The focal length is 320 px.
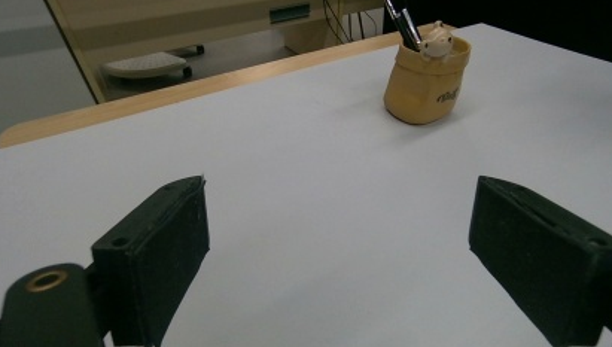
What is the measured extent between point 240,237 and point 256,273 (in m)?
0.035

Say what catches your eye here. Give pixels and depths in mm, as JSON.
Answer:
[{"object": "brush handle", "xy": [401, 21], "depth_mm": 349}, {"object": "pot", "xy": [425, 81], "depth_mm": 333}]

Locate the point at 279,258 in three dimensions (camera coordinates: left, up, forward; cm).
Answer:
(2.0, -6.2, 23.6)

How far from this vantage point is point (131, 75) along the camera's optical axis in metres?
1.702

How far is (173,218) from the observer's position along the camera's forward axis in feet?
0.247

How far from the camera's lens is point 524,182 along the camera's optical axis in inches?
11.53

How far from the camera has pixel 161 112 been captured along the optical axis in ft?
1.292

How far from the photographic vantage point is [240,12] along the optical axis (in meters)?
1.434

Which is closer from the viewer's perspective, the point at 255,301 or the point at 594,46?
the point at 255,301

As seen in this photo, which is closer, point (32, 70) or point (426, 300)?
point (426, 300)

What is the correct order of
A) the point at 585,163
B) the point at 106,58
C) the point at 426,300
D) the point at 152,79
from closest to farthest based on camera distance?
the point at 426,300 → the point at 585,163 → the point at 106,58 → the point at 152,79

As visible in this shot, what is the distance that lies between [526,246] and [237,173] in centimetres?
26.1

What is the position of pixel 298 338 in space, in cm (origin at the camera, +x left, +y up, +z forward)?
(0.5, -9.9, 19.2)

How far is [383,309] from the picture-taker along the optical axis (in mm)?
206

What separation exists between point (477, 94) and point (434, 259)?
28.1 centimetres

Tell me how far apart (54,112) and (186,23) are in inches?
24.34

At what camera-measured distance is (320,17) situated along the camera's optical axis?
62.87 inches

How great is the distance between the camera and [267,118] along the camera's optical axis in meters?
0.380
